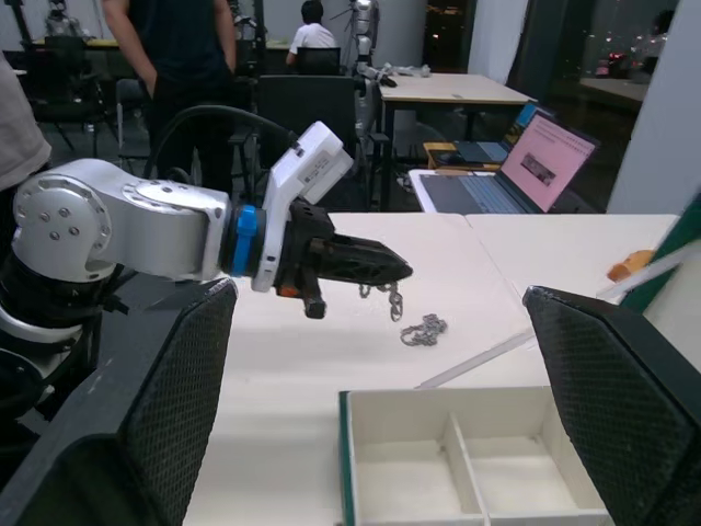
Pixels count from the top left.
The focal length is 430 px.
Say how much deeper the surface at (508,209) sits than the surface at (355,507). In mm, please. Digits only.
897
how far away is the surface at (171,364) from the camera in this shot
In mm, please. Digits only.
67
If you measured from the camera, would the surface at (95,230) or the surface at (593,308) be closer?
surface at (593,308)
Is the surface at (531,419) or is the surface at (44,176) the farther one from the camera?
surface at (531,419)
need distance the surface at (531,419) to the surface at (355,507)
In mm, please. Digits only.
170
